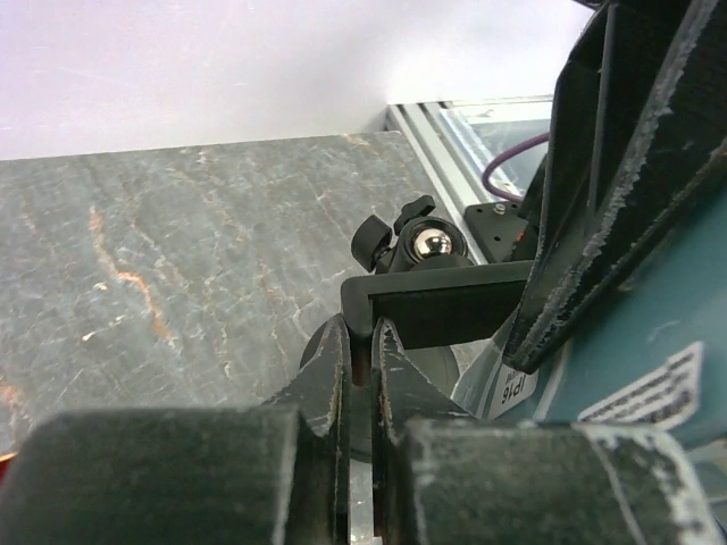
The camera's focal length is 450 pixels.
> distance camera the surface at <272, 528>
About 3.1 cm from the camera.
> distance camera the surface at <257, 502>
About 3.0 cm from the camera.
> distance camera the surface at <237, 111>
About 52.6 cm from the camera.
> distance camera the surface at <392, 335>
About 12.7 cm from the camera.
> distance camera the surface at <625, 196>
About 7.1 cm from the camera.
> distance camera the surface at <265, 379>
About 31.9 cm from the camera.
